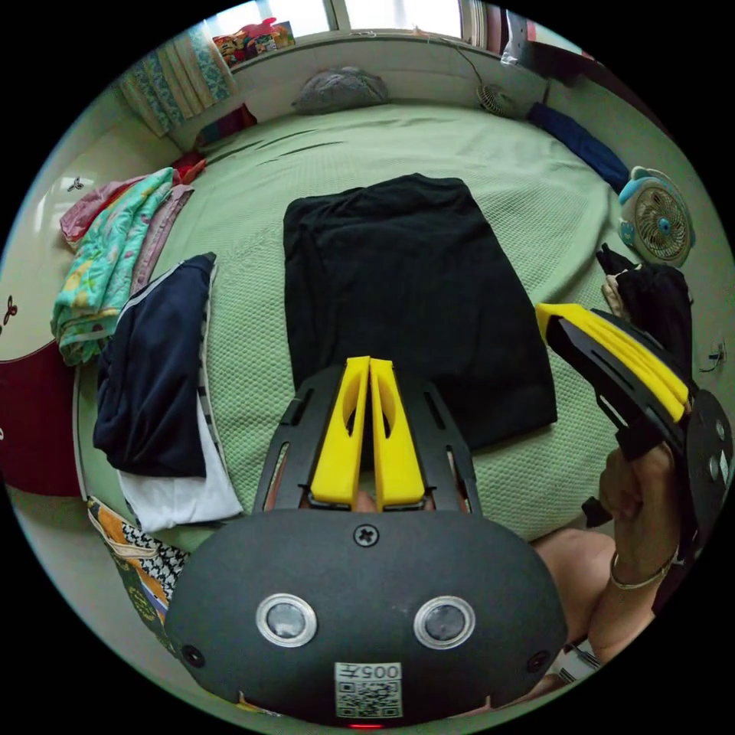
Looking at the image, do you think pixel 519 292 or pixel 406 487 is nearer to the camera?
pixel 406 487

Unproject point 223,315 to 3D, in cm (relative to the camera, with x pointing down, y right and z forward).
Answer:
(-7.4, -19.4, 23.6)

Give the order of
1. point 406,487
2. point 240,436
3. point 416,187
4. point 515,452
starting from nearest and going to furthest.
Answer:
point 406,487 → point 515,452 → point 240,436 → point 416,187

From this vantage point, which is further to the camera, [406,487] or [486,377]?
[486,377]

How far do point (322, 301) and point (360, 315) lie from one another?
4.3 centimetres

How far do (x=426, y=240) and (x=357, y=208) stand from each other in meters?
0.103

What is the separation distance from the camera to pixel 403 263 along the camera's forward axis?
221 millimetres

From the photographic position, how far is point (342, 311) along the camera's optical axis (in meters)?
0.211

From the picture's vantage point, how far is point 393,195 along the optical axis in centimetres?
23.8

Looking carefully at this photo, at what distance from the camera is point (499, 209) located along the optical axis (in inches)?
9.63

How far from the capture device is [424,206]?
0.771 feet

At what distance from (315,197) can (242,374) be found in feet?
0.917

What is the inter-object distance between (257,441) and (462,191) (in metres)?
0.426

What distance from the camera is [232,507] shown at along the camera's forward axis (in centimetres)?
18.1

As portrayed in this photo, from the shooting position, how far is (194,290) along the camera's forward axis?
0.686ft

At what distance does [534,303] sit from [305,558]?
0.981 ft

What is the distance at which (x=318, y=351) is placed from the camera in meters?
0.208

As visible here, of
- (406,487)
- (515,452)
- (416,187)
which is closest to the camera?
(406,487)

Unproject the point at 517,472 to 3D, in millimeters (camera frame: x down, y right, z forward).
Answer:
(105, 155, 180)

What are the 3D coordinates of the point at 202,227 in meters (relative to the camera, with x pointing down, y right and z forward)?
(-0.313, -0.366, 0.313)

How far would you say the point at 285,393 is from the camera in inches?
8.27

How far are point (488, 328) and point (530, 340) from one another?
0.172ft

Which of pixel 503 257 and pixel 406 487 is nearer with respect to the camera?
pixel 406 487
